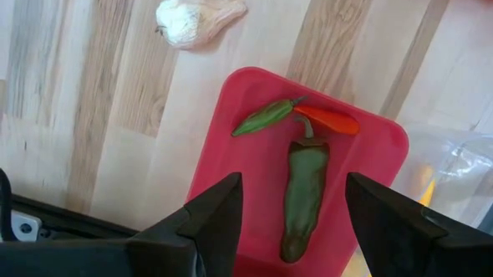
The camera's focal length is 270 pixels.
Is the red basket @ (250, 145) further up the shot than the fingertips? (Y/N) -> Y
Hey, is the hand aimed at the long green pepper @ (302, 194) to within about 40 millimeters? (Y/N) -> N
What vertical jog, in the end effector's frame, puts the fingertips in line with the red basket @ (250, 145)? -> 3.2 centimeters down
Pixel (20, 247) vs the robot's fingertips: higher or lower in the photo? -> lower
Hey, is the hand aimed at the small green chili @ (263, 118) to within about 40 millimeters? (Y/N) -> Y
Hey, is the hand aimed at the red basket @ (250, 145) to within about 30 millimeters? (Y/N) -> N
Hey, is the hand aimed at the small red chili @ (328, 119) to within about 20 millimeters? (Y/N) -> N
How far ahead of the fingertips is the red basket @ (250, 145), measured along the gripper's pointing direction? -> 12.7 centimeters
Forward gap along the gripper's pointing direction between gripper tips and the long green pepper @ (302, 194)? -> 9.1 centimeters
